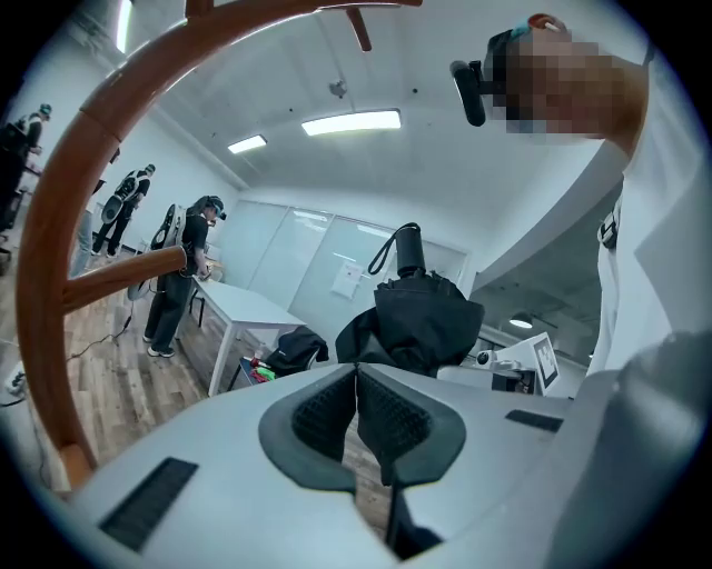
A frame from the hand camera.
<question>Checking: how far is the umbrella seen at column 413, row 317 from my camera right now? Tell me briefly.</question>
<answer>Maybe 0.14 metres.</answer>
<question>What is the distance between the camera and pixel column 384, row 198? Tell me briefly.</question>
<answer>It's roughly 2.78 metres from the lens.</answer>
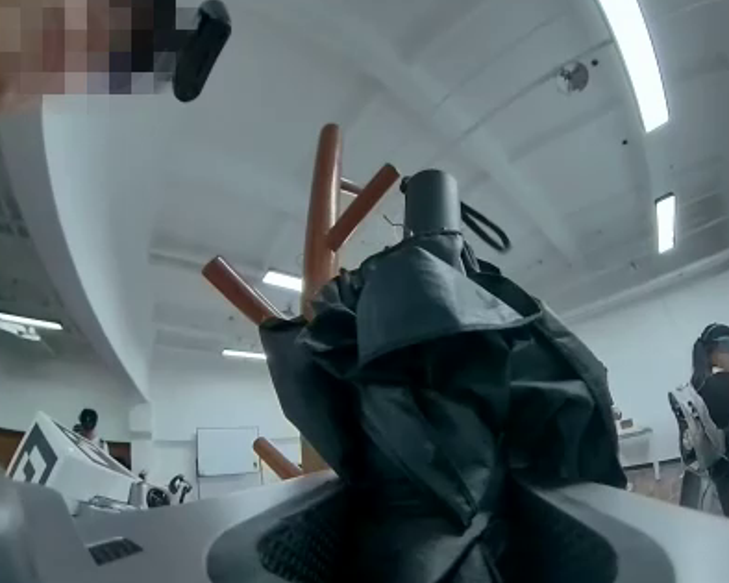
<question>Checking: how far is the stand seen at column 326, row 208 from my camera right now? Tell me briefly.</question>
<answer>Maybe 0.29 metres.</answer>
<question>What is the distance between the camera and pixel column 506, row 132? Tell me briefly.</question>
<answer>It's roughly 2.61 metres from the lens.</answer>
